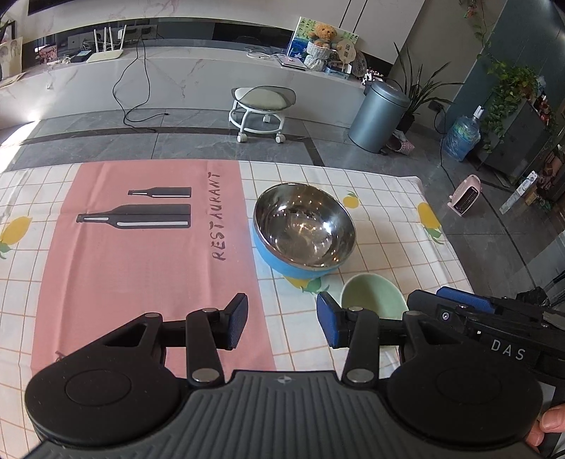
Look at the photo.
Q: Between the spot at pixel (x=195, y=156) and the pink printed panel seen at (x=141, y=254), which is further from where the shot was taken?
A: the spot at pixel (x=195, y=156)
Q: Estimate the distance between the camera and the spot at pixel (x=379, y=196). Measure in inches.
A: 19.8 inches
Q: Determine whether the spot at pixel (x=485, y=107) or the spot at pixel (x=397, y=440) is closer to the camera.
A: the spot at pixel (x=397, y=440)
Q: Which is the more distant of the spot at pixel (x=173, y=81) and the spot at pixel (x=469, y=53)?
A: the spot at pixel (x=469, y=53)
Q: Looking at this photo, what's the depth of the spot at pixel (x=316, y=242)? Measure in inches.
A: 13.0 inches
Q: Can you estimate how far the pink printed panel seen at (x=141, y=254) is from the spot at pixel (x=469, y=53)? Measure in inches.
A: 95.7 inches
